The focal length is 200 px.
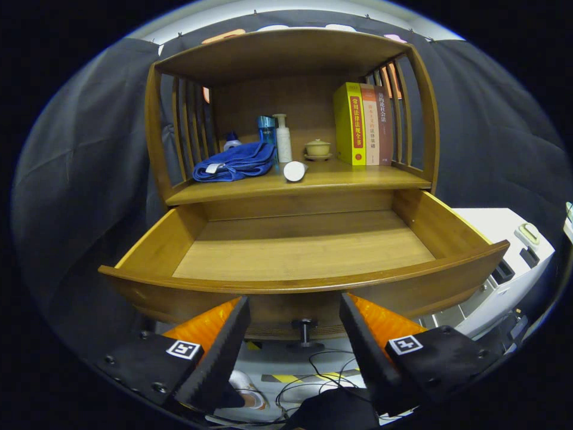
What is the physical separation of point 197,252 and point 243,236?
113 mm

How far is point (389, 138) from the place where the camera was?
1.430 feet

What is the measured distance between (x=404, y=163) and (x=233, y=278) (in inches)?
18.83

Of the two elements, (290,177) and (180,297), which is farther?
(290,177)

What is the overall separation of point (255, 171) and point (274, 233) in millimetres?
166

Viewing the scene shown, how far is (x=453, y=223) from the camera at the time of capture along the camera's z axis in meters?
0.235

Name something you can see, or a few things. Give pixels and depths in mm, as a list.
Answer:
- saucer (319, 158): 562 mm
- brown wooden cabinet (289, 120): 580 mm
- small dark round drawer knob (304, 330): 155 mm
- crumpled blue cloth (234, 162): 419 mm
- blue bottle (267, 131): 539 mm

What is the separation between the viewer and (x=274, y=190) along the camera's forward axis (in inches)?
13.06

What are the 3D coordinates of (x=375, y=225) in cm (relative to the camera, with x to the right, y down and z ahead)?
(20.5, 2.6, 41.6)

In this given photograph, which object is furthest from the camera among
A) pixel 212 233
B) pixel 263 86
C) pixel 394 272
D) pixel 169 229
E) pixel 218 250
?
pixel 263 86

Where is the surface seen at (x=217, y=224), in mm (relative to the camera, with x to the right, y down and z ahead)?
(-181, 28, 491)

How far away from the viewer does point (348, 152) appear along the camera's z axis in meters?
0.497

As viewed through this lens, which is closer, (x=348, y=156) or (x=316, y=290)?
(x=316, y=290)

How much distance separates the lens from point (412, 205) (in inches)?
14.40

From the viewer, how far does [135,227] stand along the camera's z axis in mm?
690

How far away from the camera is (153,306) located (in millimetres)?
182

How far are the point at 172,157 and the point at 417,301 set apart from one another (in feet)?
3.608

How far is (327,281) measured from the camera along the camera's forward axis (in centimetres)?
15.1
